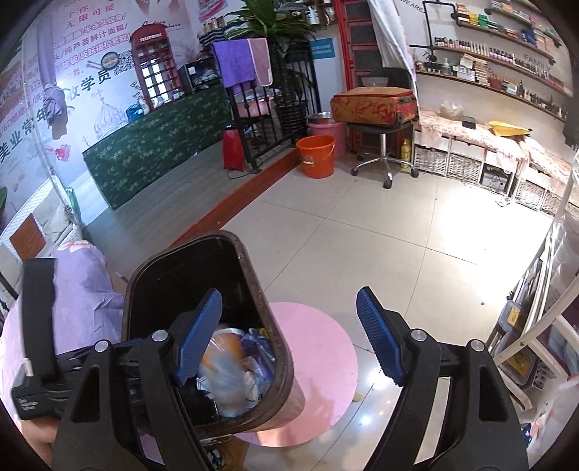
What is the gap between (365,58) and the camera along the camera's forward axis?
1.242m

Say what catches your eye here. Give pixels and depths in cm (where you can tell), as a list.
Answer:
- white rack (535, 326)
- worn red suitcase (374, 105): 106.7 cm
- round pink mat (318, 362): 41.1 cm
- glossy tiled floor (398, 236): 105.4 cm
- green cloth (155, 145): 196.5 cm
- raised wooden step (224, 210): 139.8 cm

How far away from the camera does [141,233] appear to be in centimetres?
132.2

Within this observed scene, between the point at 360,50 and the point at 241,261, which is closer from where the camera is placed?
the point at 241,261

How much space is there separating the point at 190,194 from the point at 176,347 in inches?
66.62

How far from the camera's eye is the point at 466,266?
0.813 m

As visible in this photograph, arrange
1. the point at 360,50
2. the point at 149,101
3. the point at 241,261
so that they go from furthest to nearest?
1. the point at 149,101
2. the point at 360,50
3. the point at 241,261

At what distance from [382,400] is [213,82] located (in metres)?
3.349

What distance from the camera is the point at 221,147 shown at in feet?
7.629

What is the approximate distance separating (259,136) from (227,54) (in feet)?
2.473

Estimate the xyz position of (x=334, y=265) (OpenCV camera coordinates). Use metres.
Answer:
(0.196, 0.138, 1.004)

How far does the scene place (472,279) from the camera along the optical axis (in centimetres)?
75.5

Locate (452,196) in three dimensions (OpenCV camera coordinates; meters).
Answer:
(1.069, -0.255, 1.181)

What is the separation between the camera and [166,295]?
1.154ft

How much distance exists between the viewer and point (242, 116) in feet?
4.352

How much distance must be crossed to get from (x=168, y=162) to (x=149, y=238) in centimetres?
131.4

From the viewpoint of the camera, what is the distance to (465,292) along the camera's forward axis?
28.53 inches

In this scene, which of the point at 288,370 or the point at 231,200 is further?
the point at 231,200
